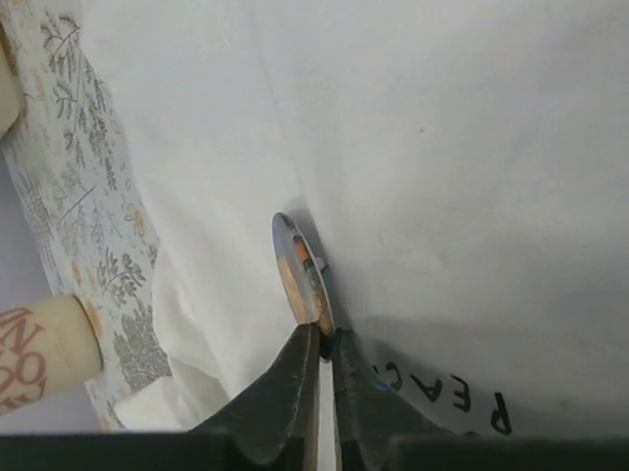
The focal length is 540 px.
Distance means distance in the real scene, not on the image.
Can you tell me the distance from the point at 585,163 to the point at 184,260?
0.558 feet

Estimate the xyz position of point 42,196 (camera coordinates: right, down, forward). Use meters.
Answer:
(-0.222, -0.031, 0.451)

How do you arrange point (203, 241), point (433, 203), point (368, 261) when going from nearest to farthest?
point (433, 203) < point (368, 261) < point (203, 241)

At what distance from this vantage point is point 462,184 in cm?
10.9

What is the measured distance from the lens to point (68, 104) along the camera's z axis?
0.314 metres

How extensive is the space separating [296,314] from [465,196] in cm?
6.6

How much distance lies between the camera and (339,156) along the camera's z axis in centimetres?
13.7

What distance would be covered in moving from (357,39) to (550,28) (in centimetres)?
4.6

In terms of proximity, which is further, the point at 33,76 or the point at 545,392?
the point at 33,76

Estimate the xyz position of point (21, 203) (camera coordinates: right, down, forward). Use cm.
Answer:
(-28.9, -3.1, 54.4)

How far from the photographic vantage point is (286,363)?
0.366 ft

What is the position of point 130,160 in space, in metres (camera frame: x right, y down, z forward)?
(-0.084, -0.034, 0.254)

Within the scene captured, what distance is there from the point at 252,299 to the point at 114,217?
145mm

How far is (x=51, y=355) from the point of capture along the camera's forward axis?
0.421 m

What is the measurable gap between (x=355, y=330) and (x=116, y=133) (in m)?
0.172

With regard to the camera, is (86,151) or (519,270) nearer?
(519,270)

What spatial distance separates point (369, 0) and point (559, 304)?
7.2cm

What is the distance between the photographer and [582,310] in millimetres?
94

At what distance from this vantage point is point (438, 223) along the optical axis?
116mm

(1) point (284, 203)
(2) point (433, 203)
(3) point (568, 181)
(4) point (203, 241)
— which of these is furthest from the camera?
(4) point (203, 241)

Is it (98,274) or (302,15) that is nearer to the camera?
(302,15)

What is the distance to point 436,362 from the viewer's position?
0.420 feet

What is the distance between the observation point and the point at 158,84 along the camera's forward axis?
210mm
